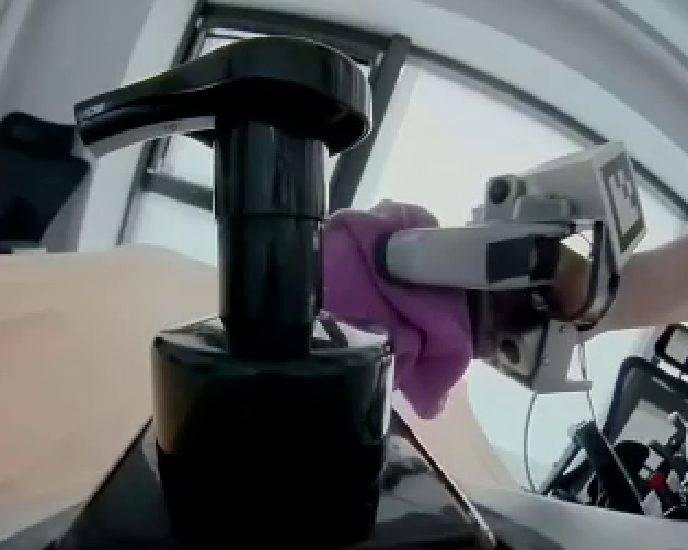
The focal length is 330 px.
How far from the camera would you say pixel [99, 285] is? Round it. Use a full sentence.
Pixel [99, 285] is at a depth of 0.4 m.
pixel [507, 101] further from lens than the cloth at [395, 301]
Yes.
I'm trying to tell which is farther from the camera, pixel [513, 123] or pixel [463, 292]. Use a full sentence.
In terms of distance to the camera, between pixel [513, 123] and pixel [463, 292] the larger belongs to pixel [513, 123].
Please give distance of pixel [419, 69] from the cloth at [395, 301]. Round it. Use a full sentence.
A string stretched from pixel [419, 69] to the cloth at [395, 301] would measure 1.5 m.
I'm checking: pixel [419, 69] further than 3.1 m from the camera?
No.
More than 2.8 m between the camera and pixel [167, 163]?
No.
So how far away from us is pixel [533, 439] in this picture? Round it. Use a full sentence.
The distance from the camera to pixel [533, 439] is 1.4 m.
